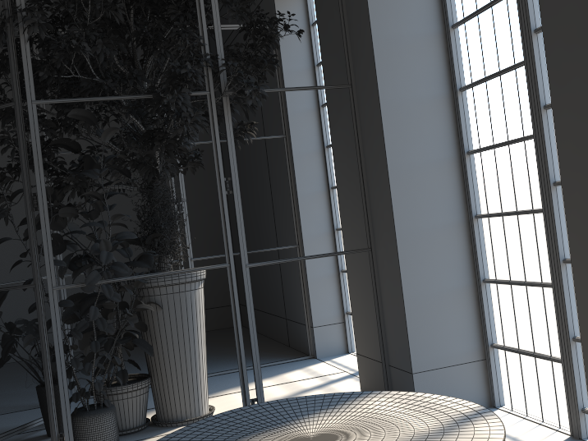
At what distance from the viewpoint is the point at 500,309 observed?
458 cm

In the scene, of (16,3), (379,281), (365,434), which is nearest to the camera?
(365,434)

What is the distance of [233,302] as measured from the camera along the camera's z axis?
4.70 meters

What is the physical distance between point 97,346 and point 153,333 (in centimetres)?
61

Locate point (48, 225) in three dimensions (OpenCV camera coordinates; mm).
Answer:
(-1466, 29, 4415)

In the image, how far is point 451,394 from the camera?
4.68 m

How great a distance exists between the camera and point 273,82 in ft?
25.1

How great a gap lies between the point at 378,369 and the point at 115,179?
8.74 feet

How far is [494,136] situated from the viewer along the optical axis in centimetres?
442

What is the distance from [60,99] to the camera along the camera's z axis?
14.6 ft

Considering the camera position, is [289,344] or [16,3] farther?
[289,344]

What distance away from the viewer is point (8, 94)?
32.5 feet

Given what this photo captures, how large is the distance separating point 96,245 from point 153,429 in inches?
64.2

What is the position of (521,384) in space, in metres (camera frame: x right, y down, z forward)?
(1.40, 1.01, 4.46)

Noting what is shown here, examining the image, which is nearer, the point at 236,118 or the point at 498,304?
the point at 498,304

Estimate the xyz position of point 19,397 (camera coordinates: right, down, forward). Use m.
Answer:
(-2.66, 1.72, 7.20)

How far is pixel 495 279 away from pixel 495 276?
0.07ft

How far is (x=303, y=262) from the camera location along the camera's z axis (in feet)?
24.1

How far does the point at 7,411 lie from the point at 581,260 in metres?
5.49

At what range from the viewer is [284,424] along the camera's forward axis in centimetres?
358

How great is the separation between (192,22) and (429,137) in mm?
1863

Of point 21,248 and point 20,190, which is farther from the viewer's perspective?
point 21,248

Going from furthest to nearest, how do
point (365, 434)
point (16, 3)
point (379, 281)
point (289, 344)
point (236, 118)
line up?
point (236, 118), point (289, 344), point (379, 281), point (16, 3), point (365, 434)
